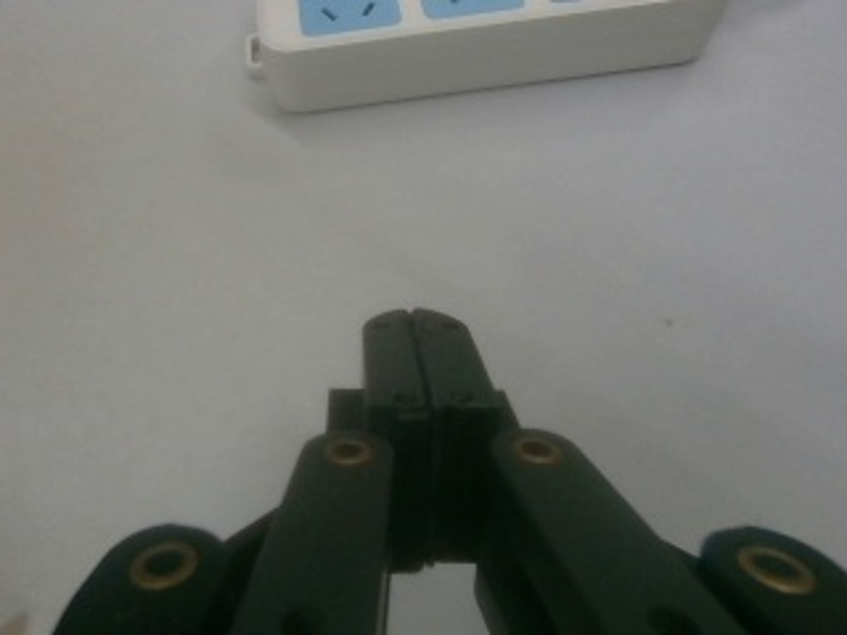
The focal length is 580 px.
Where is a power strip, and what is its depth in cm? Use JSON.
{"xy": [342, 54], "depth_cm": 19.4}
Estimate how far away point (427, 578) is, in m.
0.14
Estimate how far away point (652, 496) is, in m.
0.14
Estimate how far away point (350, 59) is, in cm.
19.5
